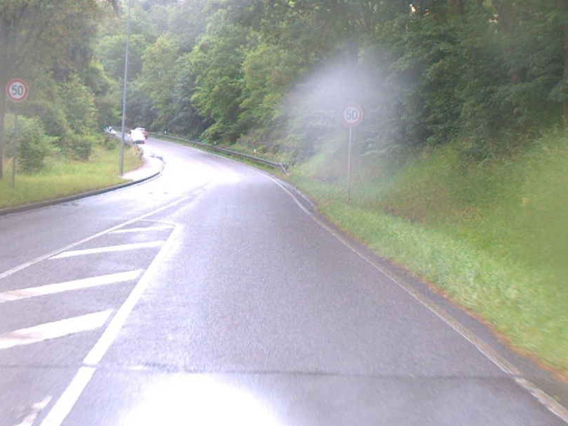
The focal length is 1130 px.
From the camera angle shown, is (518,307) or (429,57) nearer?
(518,307)

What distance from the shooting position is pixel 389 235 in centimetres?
1916

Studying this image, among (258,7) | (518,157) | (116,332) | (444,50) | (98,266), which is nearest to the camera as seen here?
(116,332)

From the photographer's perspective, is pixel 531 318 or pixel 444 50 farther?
pixel 444 50

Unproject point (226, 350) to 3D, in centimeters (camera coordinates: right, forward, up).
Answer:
(-44, 873, -100)

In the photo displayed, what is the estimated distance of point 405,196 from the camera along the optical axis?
35316 millimetres

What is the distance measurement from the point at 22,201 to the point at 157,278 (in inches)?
586

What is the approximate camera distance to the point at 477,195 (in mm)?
28113

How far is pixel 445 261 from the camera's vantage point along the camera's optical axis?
13795mm

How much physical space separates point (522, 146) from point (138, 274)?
19.0 metres

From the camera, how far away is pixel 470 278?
40.2 feet

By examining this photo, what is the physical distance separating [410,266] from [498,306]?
4.20 metres

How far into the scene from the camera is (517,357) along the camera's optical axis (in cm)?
867

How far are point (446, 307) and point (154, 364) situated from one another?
165 inches

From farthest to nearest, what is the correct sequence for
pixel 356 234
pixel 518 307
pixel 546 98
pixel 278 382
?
pixel 546 98, pixel 356 234, pixel 518 307, pixel 278 382

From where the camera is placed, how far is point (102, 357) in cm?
828

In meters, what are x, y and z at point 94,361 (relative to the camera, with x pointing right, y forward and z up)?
(-1.35, 8.06, -1.01)

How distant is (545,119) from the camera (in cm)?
3118

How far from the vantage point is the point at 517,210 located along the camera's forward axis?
23138 mm

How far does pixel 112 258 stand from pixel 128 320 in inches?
225

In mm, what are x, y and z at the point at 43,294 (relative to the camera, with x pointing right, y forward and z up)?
(-2489, 11688, -800)

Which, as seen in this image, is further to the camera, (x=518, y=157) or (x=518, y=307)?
(x=518, y=157)

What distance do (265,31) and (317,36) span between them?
32.6 ft
